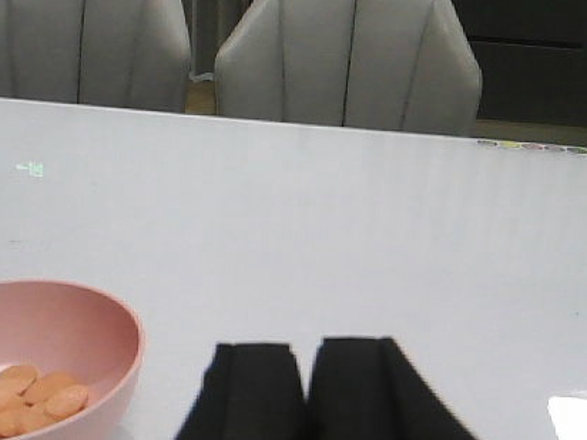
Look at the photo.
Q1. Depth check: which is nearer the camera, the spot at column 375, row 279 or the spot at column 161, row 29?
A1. The spot at column 375, row 279.

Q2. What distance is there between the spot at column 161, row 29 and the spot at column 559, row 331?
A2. 98.8 cm.

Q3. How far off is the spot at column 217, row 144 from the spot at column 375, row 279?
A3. 34.2 cm.

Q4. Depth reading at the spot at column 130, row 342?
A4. 37.2 cm.

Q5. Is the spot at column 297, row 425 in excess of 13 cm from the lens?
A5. No.

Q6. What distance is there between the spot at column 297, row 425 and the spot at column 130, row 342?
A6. 28.9 cm.

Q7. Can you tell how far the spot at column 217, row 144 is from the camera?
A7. 82.2 cm.

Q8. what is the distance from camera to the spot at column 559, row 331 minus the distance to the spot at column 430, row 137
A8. -40.6 cm.

